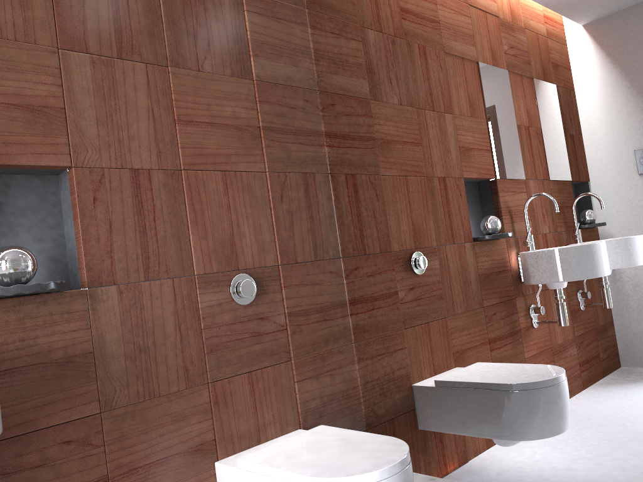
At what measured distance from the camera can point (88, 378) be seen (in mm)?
1404

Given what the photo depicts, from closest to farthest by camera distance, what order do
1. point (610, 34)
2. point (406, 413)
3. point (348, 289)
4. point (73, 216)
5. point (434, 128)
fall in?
point (610, 34) < point (73, 216) < point (434, 128) < point (406, 413) < point (348, 289)

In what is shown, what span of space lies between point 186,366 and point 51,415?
37 cm

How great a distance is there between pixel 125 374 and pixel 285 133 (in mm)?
960

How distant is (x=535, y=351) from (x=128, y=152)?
1.26 m

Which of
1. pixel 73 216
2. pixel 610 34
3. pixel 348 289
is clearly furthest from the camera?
pixel 348 289

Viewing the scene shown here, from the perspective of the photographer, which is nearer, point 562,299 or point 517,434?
point 562,299

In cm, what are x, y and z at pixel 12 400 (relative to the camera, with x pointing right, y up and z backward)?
(-71, -37, -128)

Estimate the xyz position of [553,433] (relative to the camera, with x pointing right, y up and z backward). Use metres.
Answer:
(0.63, -0.52, -1.52)

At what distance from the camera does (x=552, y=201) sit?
1479 millimetres

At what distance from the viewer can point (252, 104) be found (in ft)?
6.17

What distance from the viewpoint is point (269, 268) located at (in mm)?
1833

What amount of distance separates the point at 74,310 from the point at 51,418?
0.85ft

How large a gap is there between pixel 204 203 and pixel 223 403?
605 millimetres

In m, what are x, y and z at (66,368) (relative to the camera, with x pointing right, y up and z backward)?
(-0.63, -0.31, -1.37)

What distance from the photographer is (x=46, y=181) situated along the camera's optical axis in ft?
4.96

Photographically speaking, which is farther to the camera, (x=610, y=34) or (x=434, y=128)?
(x=434, y=128)

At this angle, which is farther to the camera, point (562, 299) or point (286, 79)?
point (286, 79)

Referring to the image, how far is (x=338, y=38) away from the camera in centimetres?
201

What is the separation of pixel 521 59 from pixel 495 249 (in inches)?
20.8

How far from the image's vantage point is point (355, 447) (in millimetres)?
1481

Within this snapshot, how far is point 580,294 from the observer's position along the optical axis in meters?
1.44

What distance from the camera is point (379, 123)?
6.20ft
